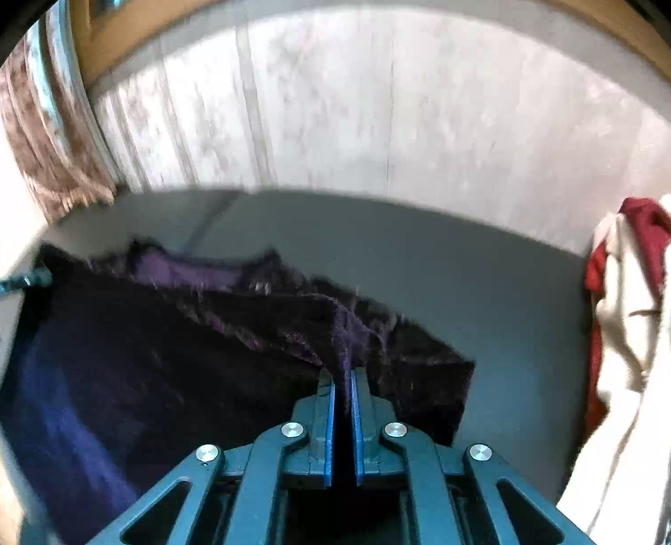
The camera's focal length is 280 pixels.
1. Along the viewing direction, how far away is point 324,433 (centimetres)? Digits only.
7.1
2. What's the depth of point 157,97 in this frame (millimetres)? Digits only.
334
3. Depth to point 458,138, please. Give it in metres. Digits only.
0.258
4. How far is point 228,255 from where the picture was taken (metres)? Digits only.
0.253
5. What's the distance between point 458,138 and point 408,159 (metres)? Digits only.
0.069
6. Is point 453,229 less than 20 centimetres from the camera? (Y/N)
N
